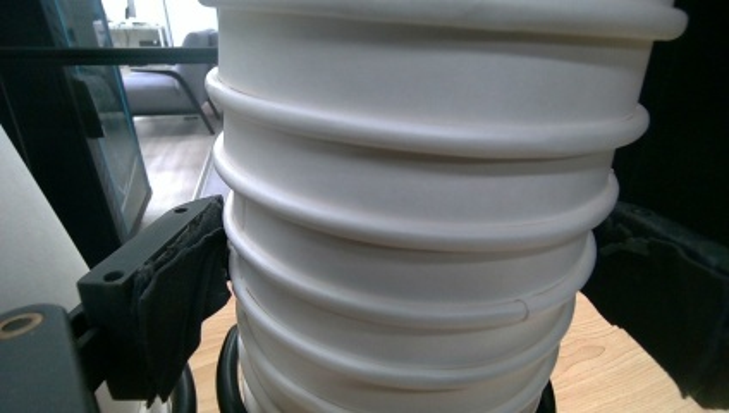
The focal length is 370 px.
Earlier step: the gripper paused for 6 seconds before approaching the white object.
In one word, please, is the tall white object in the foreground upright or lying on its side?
Upright
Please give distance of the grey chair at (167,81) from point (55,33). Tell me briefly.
Approximately 195.7 cm.
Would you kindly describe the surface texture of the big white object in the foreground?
It has smooth sections separated by raised, rounded rims running around it.
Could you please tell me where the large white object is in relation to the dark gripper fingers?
The large white object is between the two dark gripper fingers.
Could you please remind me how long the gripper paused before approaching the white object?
6 seconds
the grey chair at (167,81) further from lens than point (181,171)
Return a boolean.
True
